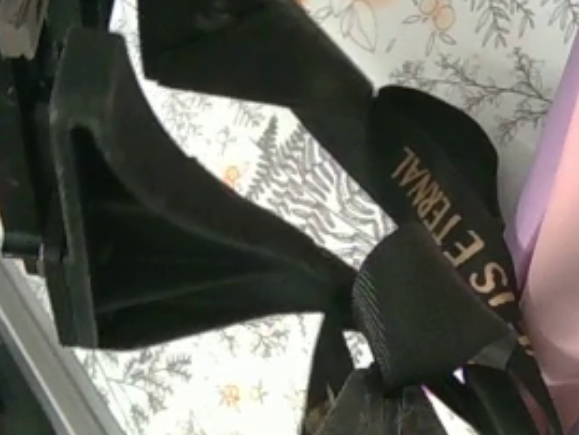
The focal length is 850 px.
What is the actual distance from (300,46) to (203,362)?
0.557 feet

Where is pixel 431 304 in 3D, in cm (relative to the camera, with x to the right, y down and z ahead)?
(2.3, 1.4, 13.8)

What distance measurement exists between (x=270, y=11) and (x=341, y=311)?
0.306 ft

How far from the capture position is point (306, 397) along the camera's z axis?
32.5 cm

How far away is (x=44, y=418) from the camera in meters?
0.459

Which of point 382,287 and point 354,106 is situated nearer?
point 382,287

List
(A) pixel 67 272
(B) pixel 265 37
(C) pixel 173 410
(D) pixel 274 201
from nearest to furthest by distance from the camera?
(A) pixel 67 272, (B) pixel 265 37, (D) pixel 274 201, (C) pixel 173 410

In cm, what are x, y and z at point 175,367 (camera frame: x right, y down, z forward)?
(-5.2, 7.0, 39.9)

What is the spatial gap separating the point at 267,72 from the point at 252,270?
80 mm

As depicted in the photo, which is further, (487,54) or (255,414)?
(255,414)

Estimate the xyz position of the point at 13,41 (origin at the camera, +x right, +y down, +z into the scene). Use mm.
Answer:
(-53, -34, 177)

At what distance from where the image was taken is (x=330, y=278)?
23.5 centimetres

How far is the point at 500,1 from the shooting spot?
309mm

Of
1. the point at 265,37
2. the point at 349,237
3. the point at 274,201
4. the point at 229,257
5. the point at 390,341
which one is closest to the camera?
the point at 390,341

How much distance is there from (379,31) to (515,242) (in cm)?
13.8

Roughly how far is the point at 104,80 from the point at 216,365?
0.771ft

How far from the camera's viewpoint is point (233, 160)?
39.2cm

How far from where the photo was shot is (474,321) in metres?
0.139

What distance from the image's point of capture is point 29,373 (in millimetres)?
479

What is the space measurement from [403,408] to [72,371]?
36.0 centimetres

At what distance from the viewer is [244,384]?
0.367m

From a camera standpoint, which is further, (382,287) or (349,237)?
(349,237)

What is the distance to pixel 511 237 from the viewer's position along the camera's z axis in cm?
24.0
